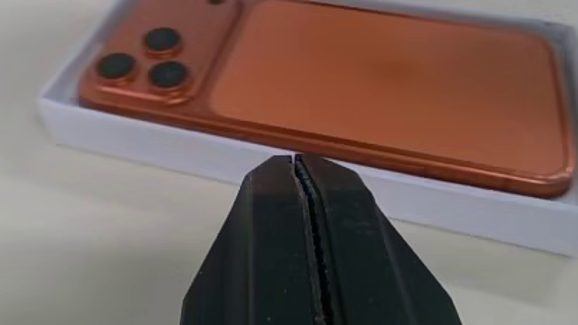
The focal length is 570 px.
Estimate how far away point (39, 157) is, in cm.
20.1
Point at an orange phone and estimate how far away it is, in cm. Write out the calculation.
Location: (271, 56)
Edge pixels: (107, 40), (569, 120)
Span in the image = √((569 - 107)² + (120 - 40)²) = 469 px
Real span ≈ 15.5 cm
Depth = focal length · real span / span in the image = 570 · 15.5 / 469 = 18.8 cm
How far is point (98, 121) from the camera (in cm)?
18.6
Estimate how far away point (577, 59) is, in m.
0.216
